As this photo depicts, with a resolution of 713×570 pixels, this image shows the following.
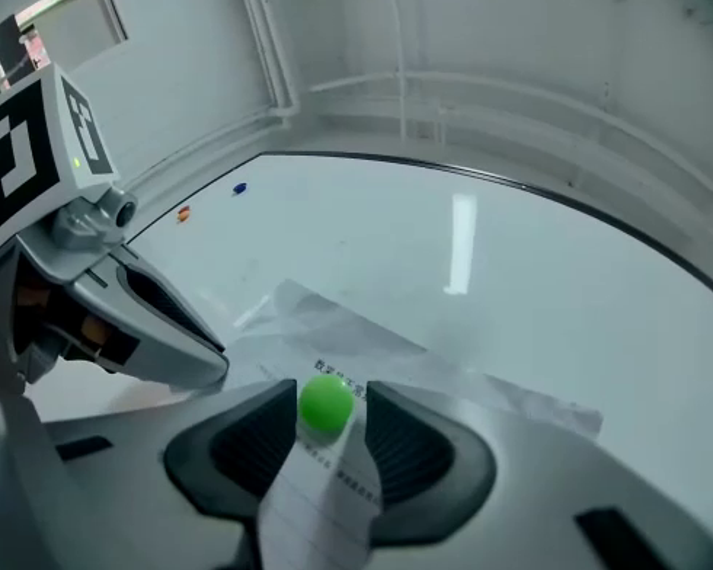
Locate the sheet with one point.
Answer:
(320, 521)

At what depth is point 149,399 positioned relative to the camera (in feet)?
0.43

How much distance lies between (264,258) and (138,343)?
0.498 ft

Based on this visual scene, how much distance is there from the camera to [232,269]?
21.5 cm

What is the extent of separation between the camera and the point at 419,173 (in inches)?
9.99

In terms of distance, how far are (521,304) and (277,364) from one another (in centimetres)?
16.6

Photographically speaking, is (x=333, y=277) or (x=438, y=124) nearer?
(x=333, y=277)

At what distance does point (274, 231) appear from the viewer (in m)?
0.24

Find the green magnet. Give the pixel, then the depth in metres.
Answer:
(326, 404), 0.102 metres

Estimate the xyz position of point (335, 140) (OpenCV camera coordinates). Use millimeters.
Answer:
(-177, -1463, 1968)

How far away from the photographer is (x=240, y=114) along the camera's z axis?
4.871 ft

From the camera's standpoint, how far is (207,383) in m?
0.12

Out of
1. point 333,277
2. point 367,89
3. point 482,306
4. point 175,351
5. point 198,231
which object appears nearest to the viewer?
point 175,351

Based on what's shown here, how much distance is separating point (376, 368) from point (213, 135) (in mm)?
2189

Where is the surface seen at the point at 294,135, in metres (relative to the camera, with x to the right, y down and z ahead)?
(-0.614, -1.586, 1.984)

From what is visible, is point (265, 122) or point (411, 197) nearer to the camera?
point (411, 197)

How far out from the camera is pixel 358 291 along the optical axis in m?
0.16

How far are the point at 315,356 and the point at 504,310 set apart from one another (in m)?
0.12

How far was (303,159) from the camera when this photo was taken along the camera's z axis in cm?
39.1
